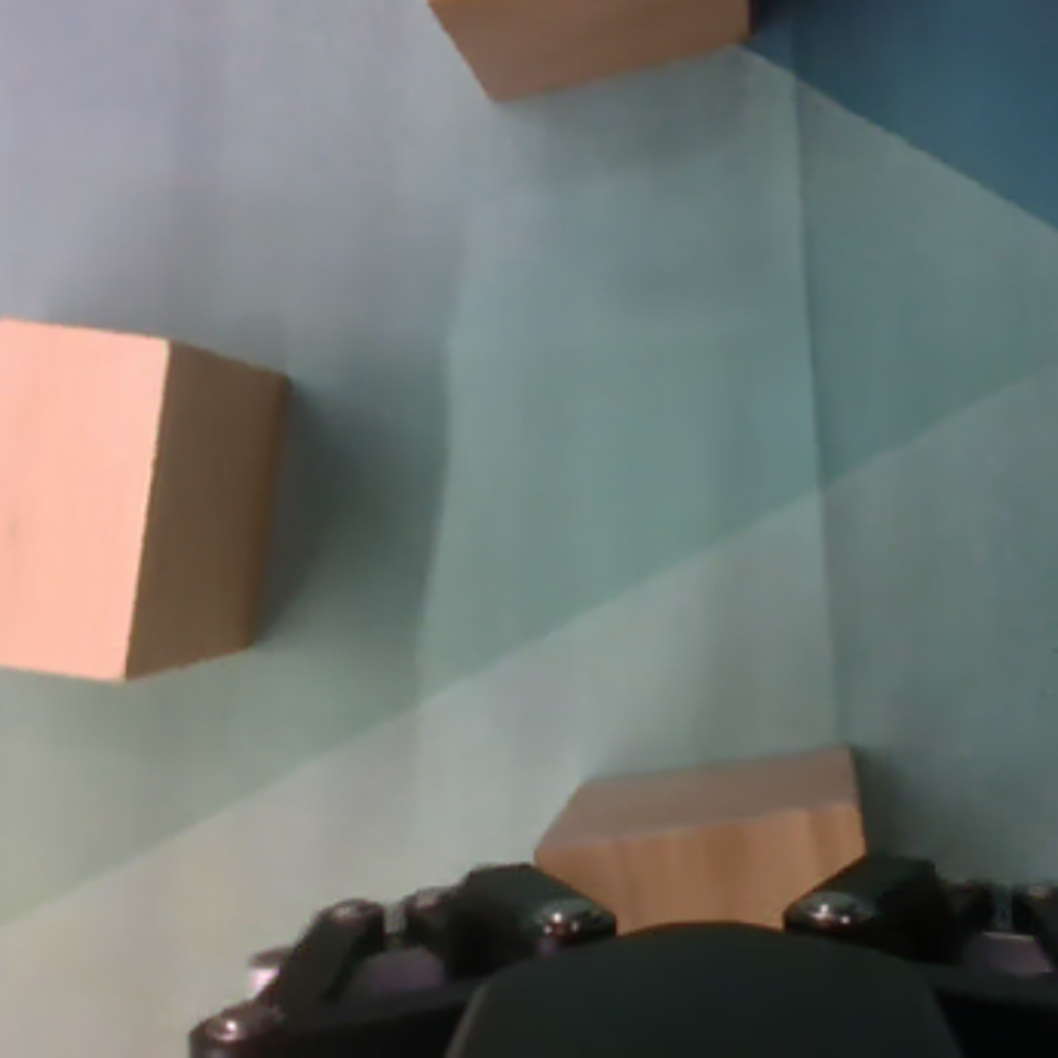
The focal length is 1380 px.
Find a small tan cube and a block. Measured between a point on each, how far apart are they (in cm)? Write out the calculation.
Small tan cube: at (562, 19), depth ≈ 26.4 cm
Block: at (50, 455), depth ≈ 24.1 cm
Difference in the image plane ≈ 12.0 cm
Depth difference = 26.4 - 24.1 = 2.3 cm
Total distance = sqrt(difference in the image plane^2 + depth difference^2) = sqrt(12.0^2 + 2.3^2) = 12.2 cm
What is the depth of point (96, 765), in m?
0.299
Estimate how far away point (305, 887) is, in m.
0.298
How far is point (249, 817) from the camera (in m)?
0.298
